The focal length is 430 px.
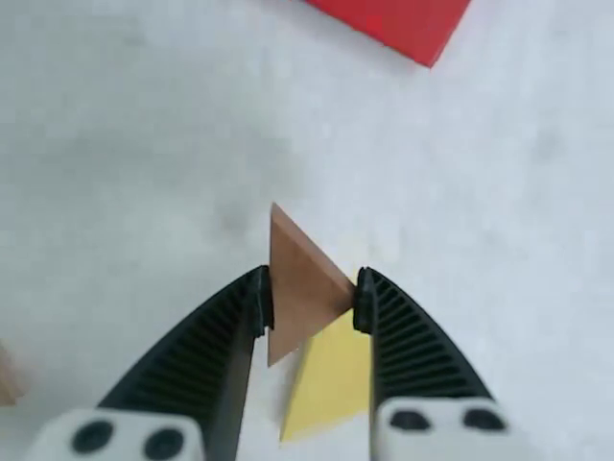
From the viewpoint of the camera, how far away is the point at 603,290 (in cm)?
16.3

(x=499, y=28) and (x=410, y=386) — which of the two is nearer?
(x=410, y=386)

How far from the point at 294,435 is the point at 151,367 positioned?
14.4 centimetres

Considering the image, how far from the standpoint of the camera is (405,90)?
13.3 centimetres

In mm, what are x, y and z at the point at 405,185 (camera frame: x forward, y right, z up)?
(147, 35, 13)

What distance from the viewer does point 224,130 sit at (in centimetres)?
14.1

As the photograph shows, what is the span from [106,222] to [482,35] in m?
0.138

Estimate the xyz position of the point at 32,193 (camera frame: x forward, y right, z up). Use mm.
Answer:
(156, -96, 11)

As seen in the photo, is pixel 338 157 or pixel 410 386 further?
pixel 338 157

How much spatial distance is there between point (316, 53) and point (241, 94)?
2.6cm

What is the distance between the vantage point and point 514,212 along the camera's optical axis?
0.150 metres

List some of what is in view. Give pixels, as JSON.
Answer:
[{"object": "brown triangle", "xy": [299, 288]}]

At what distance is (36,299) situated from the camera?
0.584ft

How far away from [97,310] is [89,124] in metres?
0.078

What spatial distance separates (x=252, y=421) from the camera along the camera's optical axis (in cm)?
20.8

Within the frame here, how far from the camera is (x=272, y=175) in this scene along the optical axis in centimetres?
14.8

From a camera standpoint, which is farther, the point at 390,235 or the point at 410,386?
the point at 390,235

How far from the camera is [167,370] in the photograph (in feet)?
0.297
